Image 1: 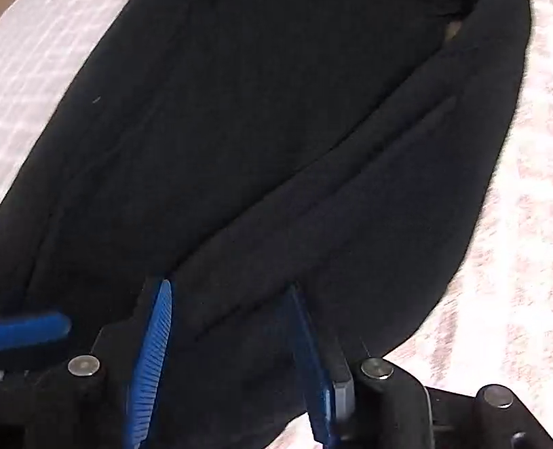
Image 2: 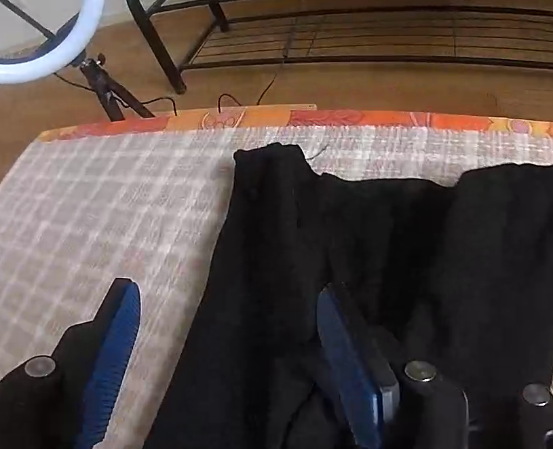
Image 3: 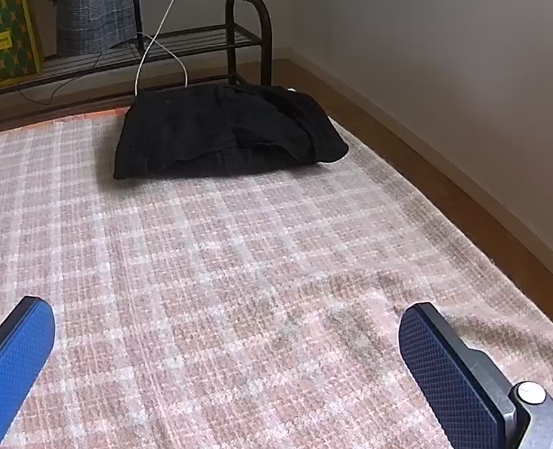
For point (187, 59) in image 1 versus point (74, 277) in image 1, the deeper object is point (187, 59) in image 1.
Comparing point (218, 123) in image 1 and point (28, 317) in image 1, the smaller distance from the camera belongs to point (28, 317) in image 1.
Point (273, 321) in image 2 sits 26.9 cm from the camera.
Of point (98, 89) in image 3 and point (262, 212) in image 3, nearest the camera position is point (262, 212) in image 3.
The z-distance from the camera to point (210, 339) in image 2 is 27.4 cm.
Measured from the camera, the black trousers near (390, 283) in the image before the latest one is 26.1 cm away.
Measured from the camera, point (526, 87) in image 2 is 75.3 cm away.
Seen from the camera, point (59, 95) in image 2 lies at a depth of 133.9 cm.
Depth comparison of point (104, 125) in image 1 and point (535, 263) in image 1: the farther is point (104, 125) in image 1.
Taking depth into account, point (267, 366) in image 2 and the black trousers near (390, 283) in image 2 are 9.4 cm apart.
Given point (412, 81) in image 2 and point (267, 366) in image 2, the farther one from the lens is point (412, 81) in image 2.
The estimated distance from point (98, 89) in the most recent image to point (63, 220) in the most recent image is 113.5 cm.
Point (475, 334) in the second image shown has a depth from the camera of 22.4 cm.
